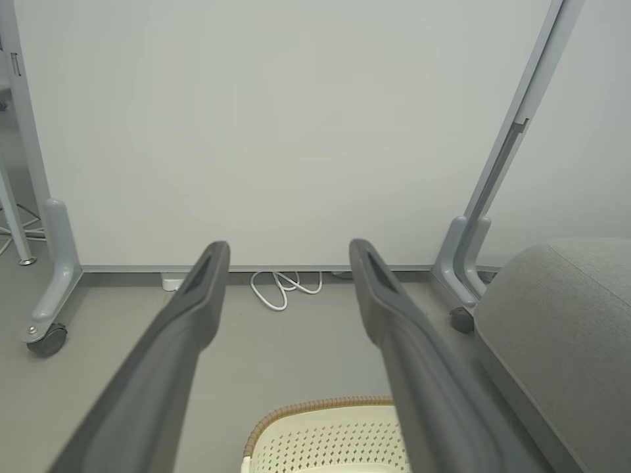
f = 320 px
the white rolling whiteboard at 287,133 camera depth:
654mm
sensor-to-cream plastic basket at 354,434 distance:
474mm
